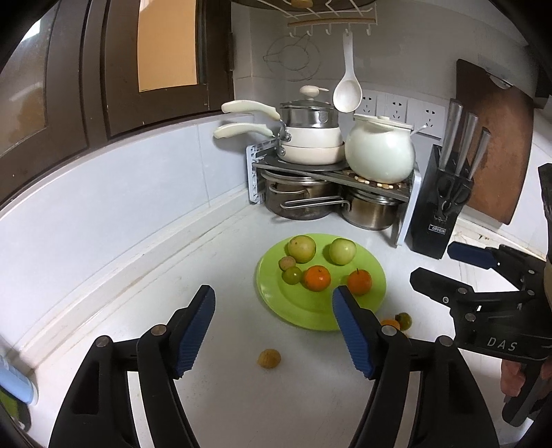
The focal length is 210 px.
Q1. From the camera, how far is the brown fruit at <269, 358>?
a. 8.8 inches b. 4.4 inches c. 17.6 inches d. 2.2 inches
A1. a. 8.8 inches

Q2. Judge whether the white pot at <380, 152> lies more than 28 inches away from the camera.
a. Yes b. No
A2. b. No

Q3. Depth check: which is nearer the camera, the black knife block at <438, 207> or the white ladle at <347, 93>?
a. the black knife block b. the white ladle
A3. a. the black knife block

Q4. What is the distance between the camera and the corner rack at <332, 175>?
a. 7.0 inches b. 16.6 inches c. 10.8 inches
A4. b. 16.6 inches

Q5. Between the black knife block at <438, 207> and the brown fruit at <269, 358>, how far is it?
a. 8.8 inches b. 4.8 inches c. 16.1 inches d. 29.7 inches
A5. c. 16.1 inches

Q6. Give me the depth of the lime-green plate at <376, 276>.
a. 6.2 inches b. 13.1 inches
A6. b. 13.1 inches

